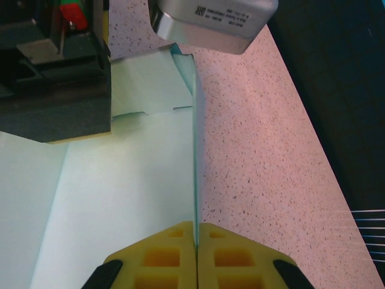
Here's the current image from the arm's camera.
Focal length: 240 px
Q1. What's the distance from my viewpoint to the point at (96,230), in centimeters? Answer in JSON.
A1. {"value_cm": 15.8}

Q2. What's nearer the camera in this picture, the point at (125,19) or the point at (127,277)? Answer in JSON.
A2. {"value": "point at (127,277)"}

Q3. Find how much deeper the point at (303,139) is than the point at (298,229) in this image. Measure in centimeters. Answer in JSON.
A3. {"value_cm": 6.7}

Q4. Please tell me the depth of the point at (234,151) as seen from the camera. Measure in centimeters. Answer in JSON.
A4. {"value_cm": 27.3}

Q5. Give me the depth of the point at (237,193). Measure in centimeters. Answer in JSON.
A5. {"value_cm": 25.9}

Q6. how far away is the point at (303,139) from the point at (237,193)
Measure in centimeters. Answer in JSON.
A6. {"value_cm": 18.9}

